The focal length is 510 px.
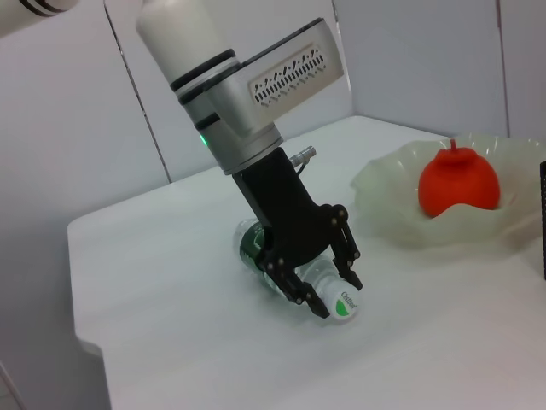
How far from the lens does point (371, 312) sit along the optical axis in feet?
1.566

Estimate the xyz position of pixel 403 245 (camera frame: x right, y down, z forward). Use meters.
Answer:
(0.137, 0.043, 0.568)

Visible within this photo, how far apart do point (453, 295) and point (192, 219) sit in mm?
433

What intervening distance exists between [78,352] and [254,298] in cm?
60.3

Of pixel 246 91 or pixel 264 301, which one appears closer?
pixel 246 91

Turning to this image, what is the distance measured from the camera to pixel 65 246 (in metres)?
0.933

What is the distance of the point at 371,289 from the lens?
0.509m

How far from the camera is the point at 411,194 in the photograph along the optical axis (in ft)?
2.116

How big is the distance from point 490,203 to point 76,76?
67.5 cm

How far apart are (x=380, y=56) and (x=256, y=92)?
617 millimetres

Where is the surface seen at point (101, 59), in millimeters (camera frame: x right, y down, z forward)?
(-297, -246, 874)

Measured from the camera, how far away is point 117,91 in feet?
2.951

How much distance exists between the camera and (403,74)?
0.886 meters

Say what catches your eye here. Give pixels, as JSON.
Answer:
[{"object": "bottle", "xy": [256, 248]}]

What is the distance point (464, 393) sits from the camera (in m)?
0.369

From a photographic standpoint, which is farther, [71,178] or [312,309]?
[71,178]

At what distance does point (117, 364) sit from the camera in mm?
503
